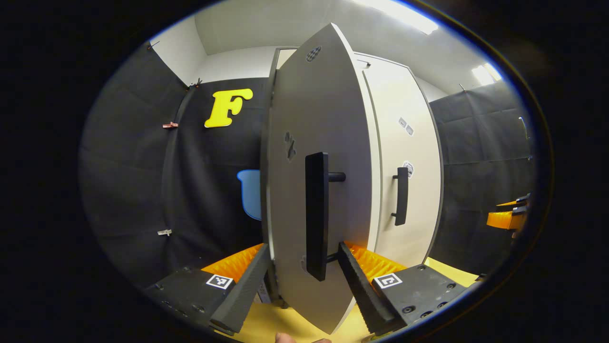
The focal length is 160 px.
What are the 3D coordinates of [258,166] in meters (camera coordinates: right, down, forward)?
(-0.248, -0.044, 0.816)

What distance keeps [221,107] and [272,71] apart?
0.605 metres

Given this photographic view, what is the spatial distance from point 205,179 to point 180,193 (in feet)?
0.644

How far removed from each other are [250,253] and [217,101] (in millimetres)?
1039

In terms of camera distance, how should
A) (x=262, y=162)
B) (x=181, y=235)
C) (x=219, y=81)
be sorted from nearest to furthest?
(x=262, y=162), (x=181, y=235), (x=219, y=81)

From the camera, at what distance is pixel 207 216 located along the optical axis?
0.722m

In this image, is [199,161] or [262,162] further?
[199,161]

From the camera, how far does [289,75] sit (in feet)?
0.967

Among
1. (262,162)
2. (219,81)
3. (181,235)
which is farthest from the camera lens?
(219,81)

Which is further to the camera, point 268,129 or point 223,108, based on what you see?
point 223,108

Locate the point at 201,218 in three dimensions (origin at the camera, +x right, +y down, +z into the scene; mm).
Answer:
(-591, 294, 709)

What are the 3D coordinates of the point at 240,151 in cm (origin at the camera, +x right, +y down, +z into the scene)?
(-34.9, -14.2, 80.0)

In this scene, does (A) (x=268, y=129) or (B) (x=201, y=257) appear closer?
(A) (x=268, y=129)

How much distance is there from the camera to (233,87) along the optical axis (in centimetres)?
81.3

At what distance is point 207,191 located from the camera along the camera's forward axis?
2.413 feet

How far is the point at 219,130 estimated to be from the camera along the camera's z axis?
77.2 centimetres

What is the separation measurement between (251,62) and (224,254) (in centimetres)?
161.8

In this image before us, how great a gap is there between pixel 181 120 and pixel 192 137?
18.1 cm

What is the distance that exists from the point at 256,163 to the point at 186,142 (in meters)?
0.473

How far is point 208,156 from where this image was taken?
747 mm

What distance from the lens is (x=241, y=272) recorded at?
84 mm

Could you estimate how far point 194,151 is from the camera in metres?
0.716

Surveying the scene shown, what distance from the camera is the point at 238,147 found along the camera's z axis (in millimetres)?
798
